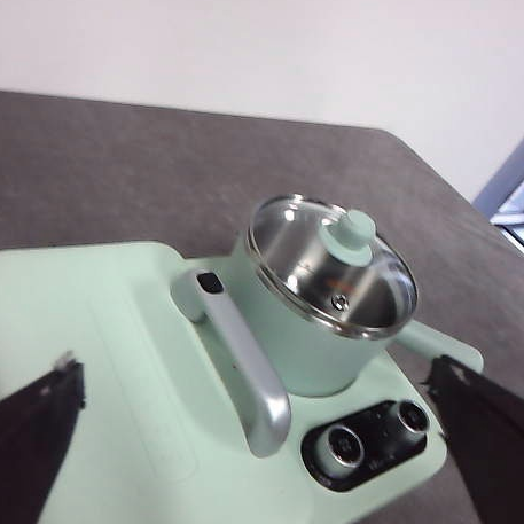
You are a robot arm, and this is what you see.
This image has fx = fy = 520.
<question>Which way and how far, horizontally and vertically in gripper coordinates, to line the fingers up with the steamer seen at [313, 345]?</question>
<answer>right: 40mm / down: 132mm</answer>
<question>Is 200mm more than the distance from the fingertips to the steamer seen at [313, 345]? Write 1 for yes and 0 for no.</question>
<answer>0</answer>
